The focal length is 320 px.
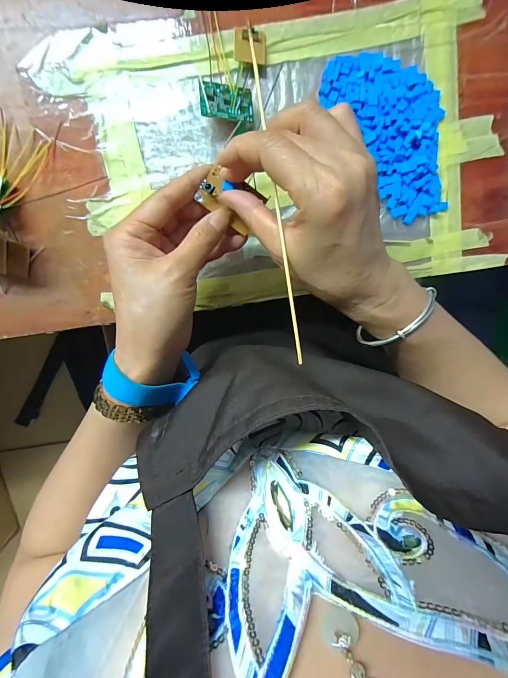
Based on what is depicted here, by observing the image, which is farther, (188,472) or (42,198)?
(42,198)

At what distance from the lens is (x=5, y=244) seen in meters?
0.268

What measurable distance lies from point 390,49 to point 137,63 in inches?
8.44

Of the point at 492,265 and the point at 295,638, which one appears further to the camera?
the point at 492,265

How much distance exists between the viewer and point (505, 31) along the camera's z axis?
0.280 metres

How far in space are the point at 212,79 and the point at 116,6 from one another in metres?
0.099

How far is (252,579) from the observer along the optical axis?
0.157m

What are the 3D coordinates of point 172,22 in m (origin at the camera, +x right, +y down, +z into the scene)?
(-0.067, -0.259, 0.265)

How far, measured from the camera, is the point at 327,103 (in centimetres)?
27.7

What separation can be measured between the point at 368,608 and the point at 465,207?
1.067ft

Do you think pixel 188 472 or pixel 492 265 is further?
pixel 492 265

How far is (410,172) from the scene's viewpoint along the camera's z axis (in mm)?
286

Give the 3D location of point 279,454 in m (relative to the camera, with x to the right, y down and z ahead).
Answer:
(0.015, 0.068, 0.191)

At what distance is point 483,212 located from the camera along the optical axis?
305mm

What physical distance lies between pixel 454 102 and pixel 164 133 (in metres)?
0.256

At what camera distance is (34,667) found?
0.135 m

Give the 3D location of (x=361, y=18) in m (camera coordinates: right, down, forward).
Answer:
(0.089, -0.266, 0.270)

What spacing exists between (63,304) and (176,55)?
235 mm

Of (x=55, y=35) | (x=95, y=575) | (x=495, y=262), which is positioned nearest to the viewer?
(x=95, y=575)

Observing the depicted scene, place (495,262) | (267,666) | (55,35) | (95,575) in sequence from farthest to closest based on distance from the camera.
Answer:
(495,262), (55,35), (95,575), (267,666)

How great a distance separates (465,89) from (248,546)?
39.8 cm

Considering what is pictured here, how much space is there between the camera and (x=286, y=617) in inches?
5.50

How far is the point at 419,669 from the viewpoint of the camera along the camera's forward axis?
0.125 m
